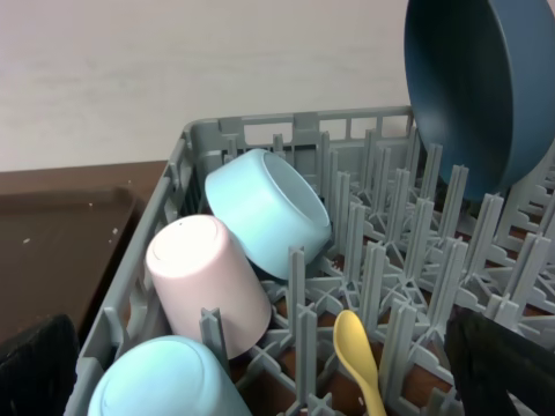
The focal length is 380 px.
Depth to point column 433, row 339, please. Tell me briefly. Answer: Its depth is about 28.1 centimetres.
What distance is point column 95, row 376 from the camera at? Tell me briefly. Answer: Its depth is about 16.9 centimetres.
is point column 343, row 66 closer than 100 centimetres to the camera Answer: Yes.
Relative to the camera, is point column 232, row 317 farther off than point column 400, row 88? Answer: No.
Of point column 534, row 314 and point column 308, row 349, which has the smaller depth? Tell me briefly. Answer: Point column 308, row 349, I think.
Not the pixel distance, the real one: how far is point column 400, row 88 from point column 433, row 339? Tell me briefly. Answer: The distance is about 40.7 centimetres.
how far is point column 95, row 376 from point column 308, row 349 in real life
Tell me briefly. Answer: Straight line: 11.2 centimetres.
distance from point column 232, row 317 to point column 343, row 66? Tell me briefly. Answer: Roughly 43.1 centimetres in a straight line.
